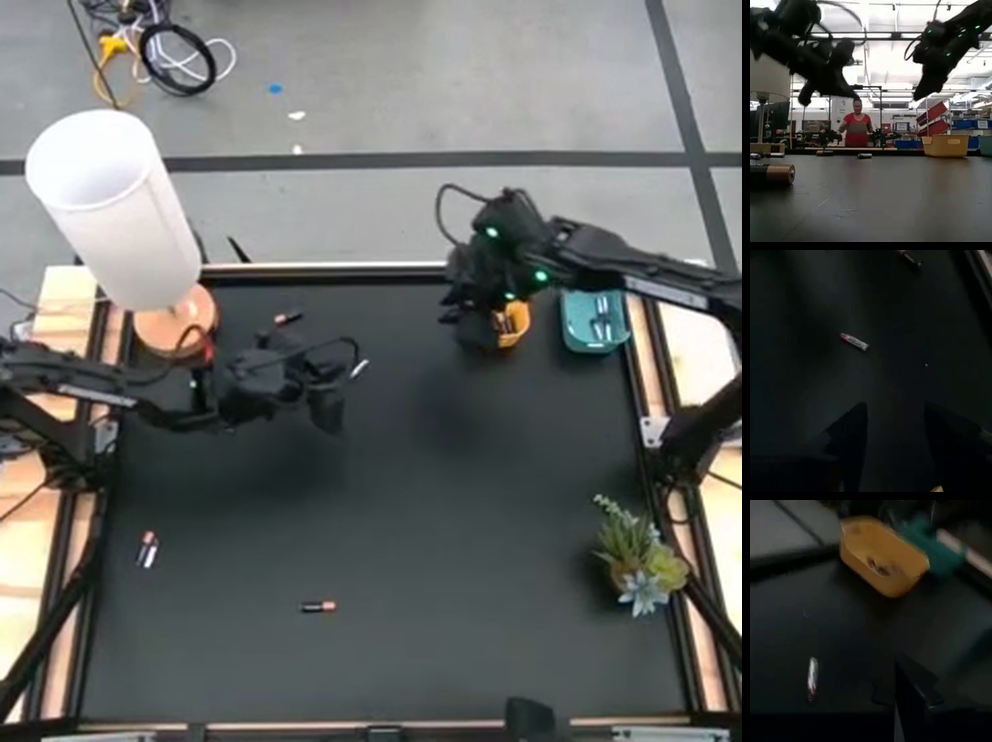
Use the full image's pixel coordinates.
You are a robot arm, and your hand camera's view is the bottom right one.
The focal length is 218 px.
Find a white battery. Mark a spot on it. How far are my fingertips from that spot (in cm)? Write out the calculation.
Where the fingertips would meet: at (893, 661), depth ≈ 11.0 cm
White battery: at (812, 677), depth ≈ 23.6 cm
Forward = object depth - fingertip depth = 23.6 - 11.0 = 12.6 cm
Right of the fingertips ≈ -7.5 cm
Down from the fingertips ≈ 4.0 cm
Distance = √(forward² + right² + down²) = √(12.6² + (-7.5)² + 4.0²) = 15.2 cm
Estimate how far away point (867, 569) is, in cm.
36.1
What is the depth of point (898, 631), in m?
0.333
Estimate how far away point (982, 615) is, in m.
0.443
